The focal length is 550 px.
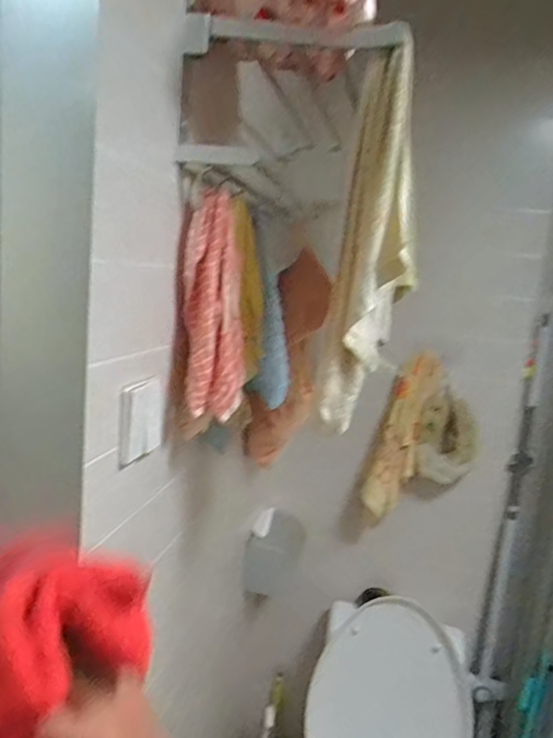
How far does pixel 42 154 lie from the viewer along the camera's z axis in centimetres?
33.0

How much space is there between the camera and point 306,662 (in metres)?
1.506

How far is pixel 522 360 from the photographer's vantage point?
1365 millimetres

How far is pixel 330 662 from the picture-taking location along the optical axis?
4.204ft

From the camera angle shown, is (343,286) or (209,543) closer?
(343,286)

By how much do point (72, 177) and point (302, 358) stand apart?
2.753 feet

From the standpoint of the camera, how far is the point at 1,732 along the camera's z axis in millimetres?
284

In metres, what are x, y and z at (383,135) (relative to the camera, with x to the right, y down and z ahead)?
(0.121, -0.264, 0.636)

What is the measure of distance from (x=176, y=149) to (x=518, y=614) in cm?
147.3

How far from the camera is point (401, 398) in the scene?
134.4 centimetres

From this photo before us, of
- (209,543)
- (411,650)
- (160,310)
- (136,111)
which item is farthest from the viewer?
(209,543)

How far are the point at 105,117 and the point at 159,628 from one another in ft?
4.373

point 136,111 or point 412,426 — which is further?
point 412,426

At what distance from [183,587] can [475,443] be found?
84.4 cm

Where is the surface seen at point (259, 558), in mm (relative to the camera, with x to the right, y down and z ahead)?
(-42, 472, 1365)

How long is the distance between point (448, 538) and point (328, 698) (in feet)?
1.622

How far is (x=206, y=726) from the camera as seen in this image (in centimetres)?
154.2

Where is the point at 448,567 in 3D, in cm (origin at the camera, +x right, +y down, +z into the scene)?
(46.4, 53.7, 148.8)

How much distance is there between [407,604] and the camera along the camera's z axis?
1260 millimetres

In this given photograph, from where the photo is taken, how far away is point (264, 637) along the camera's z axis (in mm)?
1497

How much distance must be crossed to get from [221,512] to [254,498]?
10.2cm

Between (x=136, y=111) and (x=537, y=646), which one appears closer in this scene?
(x=136, y=111)

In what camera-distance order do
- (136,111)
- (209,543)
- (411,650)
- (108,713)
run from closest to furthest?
(108,713), (136,111), (411,650), (209,543)
